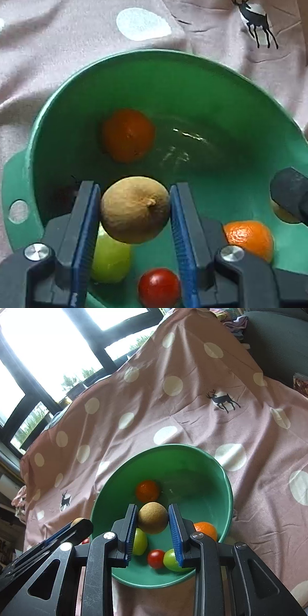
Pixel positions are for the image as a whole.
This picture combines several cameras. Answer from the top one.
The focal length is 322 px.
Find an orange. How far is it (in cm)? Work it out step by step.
Location: (128, 134)
Edges: (108, 154), (146, 116)
Apparent size = sqrt((146 - 108)**2 + (154 - 116)**2) = 54 px
True size ~ 4.1 cm
Depth = focal length * true size / apparent size = 322 * 4.1 / 54 = 24.4 cm
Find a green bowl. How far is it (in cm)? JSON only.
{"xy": [174, 78], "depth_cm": 26.0}
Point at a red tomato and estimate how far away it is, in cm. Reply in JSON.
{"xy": [158, 287], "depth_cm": 18.8}
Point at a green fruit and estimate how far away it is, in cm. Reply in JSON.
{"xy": [110, 258], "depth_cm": 18.6}
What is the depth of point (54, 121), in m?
0.196
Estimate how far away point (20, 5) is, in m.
0.336
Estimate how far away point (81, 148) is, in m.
0.239
